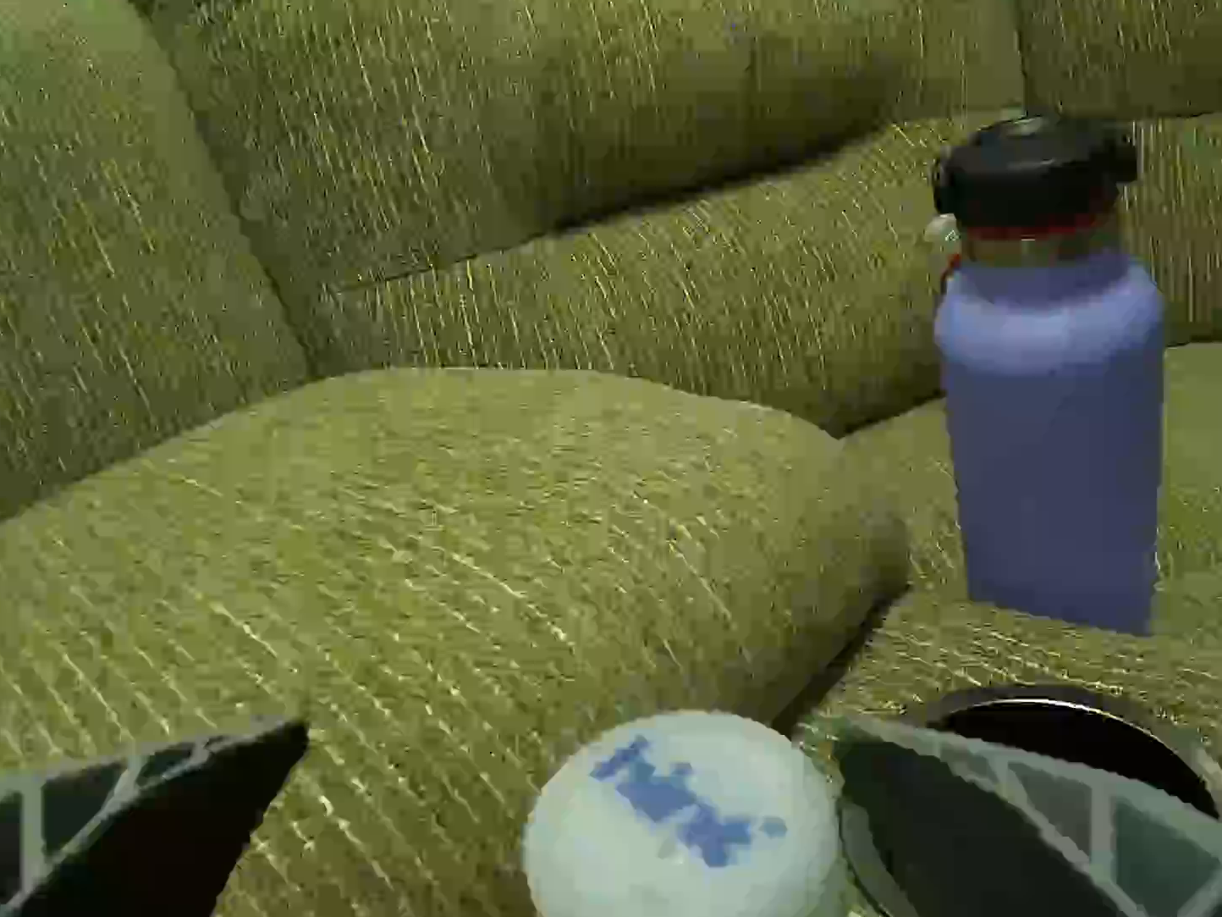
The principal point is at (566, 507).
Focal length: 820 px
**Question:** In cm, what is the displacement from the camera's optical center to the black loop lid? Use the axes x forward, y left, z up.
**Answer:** (21.5, -12.9, 9.4)

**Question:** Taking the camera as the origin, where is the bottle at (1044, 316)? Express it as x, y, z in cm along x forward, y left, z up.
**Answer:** (23.4, -14.2, 5.7)

